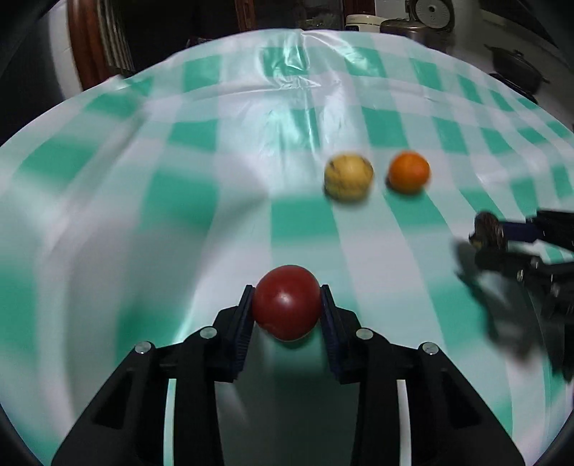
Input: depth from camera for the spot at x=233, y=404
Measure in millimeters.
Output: 109 millimeters from the camera.
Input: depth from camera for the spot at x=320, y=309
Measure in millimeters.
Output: 107 millimeters from the camera.
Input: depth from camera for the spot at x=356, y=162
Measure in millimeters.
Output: 194 millimeters from the camera.
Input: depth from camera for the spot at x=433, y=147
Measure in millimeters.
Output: 235 millimeters from the camera.
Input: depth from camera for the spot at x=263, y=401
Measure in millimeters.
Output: 110 millimeters from the camera.
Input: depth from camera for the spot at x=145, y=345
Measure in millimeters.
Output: 63 millimeters from the camera.
